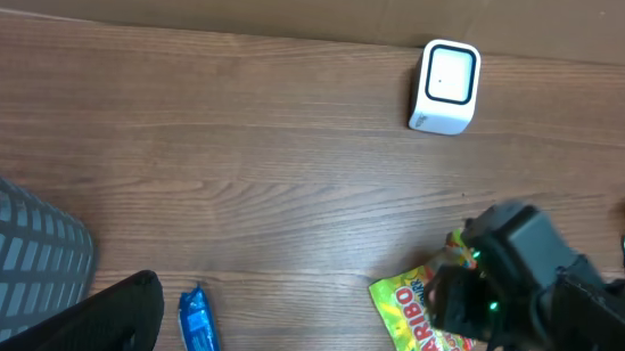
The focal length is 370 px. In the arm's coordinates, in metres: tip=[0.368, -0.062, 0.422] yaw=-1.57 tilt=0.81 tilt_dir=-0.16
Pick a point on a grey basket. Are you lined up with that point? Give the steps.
Grey basket: at (33, 258)
Where the gripper would land if lowered straight down: (297, 293)
Offset right in the picture ≈ -0.238 m
Offset up in the picture ≈ 0.025 m
Picture right, in the arm's axes = (cos(yaw), sin(yaw)) = (cos(-1.57), sin(-1.57)) = (0.001, -1.000)
Picture up, in the arm's axes = (-sin(yaw), cos(yaw)) = (1.000, 0.001)
Move = offset right · picture right + offset up · picture up = -0.238 · (0.001, -1.000) + 0.025 · (1.000, 0.001) = (0.025, 0.238) m
New position = tip + move = (0.368, -0.062) + (0.025, 0.238) = (0.393, 0.176) m
Length of the move = √(0.025² + 0.238²) = 0.239 m
Lined up (within 0.02 m)? 0.239 ≥ 0.02, so no
